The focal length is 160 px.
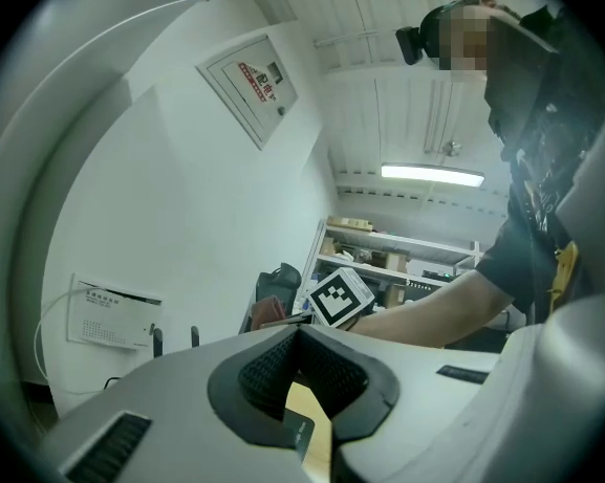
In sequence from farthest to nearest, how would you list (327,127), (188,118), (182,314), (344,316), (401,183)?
(401,183) → (327,127) → (182,314) → (188,118) → (344,316)

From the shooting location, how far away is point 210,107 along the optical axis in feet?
1.46

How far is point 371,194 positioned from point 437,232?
1.34 metres

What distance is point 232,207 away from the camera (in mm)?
668

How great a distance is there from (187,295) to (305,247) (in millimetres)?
1500

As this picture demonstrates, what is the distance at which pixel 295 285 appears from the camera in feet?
4.07

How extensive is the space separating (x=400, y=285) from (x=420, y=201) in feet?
5.58

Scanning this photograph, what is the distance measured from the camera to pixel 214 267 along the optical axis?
0.64m

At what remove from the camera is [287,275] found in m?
1.15

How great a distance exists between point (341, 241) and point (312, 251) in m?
0.63

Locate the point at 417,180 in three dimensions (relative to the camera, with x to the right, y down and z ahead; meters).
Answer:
(1.747, -0.924, 2.013)

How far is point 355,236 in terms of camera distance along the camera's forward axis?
205.6 cm

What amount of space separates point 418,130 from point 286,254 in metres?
2.04

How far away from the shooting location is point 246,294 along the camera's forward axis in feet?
2.78

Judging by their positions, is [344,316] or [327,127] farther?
[327,127]

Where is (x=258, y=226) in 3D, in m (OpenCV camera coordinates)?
(-0.239, -0.080, 0.840)

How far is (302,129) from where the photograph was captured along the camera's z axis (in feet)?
3.32

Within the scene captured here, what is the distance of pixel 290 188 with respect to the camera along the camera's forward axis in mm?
1044

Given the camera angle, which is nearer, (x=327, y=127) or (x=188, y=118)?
(x=188, y=118)

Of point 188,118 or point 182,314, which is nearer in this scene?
point 188,118

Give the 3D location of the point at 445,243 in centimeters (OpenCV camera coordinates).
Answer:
(251.0, 3.4, 224.5)

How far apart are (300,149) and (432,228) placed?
253.9 cm

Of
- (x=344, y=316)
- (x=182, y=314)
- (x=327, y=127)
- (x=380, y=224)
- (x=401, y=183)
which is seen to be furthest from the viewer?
(x=380, y=224)
